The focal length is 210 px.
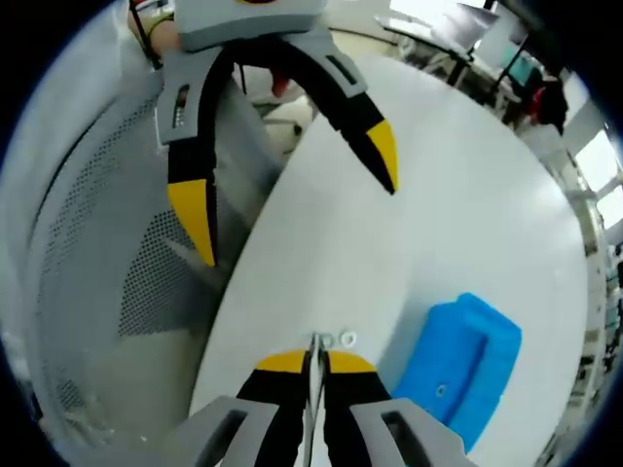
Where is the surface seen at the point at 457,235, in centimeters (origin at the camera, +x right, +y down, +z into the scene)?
(17.2, -1.6, 20.6)

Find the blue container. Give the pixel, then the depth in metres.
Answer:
(462, 376), 0.156 metres

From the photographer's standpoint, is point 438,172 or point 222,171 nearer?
point 222,171

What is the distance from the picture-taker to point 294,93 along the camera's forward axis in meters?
0.63

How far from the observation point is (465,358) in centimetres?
16.2

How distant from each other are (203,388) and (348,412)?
0.17m

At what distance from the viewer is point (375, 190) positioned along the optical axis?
213mm

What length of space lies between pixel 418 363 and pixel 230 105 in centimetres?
27.7

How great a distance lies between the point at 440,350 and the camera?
128mm

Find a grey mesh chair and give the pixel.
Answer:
[107, 282]

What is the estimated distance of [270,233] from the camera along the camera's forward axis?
0.19m

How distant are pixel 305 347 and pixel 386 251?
11.9cm

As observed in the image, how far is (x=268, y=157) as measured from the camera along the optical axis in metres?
0.20

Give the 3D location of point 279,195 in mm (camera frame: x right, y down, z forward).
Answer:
(-35, -55, 204)

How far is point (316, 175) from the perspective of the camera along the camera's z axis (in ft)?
0.70

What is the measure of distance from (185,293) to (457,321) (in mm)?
244

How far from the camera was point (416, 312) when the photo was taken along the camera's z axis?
7.04 inches

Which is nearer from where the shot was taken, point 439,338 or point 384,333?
point 439,338

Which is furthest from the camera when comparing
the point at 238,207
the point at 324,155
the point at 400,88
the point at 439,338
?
the point at 400,88
